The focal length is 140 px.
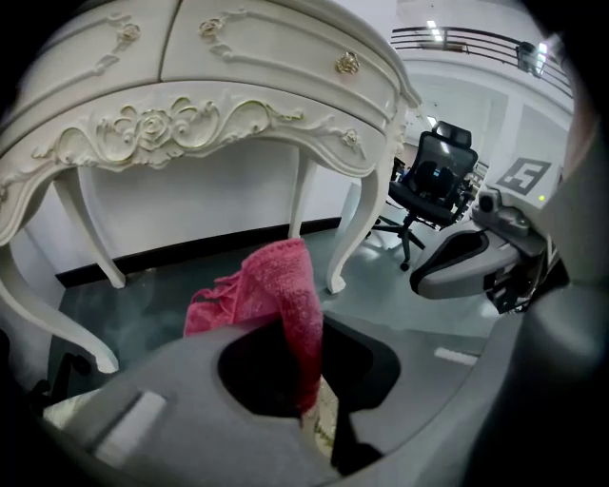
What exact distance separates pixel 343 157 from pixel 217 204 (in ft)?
1.852

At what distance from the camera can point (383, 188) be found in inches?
14.09

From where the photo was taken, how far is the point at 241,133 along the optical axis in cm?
13.3

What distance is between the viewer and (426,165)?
3.171ft

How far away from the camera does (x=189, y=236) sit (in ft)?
1.850

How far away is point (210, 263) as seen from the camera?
63.9 centimetres

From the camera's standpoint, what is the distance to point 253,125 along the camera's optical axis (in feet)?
0.434

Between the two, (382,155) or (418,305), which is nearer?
(382,155)

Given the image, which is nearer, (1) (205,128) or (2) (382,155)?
(1) (205,128)

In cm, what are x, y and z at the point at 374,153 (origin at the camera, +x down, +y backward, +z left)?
(-17.4, -24.2, -13.9)

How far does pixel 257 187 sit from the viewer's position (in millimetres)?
621

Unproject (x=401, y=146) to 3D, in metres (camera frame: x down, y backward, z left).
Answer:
(-0.253, -0.301, -0.260)

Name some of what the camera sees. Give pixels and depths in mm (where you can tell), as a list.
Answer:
- black office chair [433,181]: 958 mm
- white carved dressing table [219,115]
- cloth [271,286]

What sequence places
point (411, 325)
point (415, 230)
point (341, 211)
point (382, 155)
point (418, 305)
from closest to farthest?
point (382, 155)
point (411, 325)
point (418, 305)
point (341, 211)
point (415, 230)

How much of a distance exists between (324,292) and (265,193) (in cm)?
55.2

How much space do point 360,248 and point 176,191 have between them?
3.530ft

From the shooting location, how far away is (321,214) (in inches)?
38.09

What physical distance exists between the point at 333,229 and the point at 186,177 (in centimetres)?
96.0
